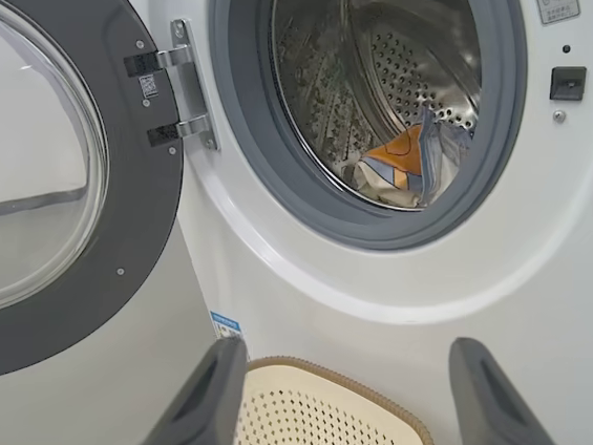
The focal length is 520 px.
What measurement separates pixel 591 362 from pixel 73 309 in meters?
0.477

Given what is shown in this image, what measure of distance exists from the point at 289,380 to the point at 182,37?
0.392m

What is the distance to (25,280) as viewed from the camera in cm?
49.3

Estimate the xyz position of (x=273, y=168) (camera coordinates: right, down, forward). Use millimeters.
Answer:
(-23, -57, 546)

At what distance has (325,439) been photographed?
599mm

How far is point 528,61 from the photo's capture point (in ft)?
1.097

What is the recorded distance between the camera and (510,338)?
0.407m

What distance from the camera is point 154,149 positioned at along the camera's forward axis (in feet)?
1.770

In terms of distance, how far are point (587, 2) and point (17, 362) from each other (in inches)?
22.14

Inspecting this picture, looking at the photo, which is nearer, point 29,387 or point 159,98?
point 159,98

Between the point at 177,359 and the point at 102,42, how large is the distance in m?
0.520

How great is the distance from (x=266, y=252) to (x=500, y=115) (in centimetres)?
31.2

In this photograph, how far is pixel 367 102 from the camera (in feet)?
2.230

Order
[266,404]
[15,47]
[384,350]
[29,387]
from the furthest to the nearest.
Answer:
[29,387] > [266,404] > [384,350] > [15,47]

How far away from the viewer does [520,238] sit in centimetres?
38.5

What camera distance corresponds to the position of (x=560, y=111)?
0.330m

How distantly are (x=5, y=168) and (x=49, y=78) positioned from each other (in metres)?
0.085

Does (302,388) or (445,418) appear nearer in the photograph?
(445,418)

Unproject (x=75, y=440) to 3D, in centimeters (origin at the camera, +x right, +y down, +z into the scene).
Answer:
(-30.9, 30.3, 71.1)

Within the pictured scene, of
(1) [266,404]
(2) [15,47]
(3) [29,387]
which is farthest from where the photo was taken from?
(3) [29,387]

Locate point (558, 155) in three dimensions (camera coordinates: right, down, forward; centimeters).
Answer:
(17.8, -4.6, 34.2)

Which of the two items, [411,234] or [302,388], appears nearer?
[411,234]

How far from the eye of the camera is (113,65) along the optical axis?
1.627ft
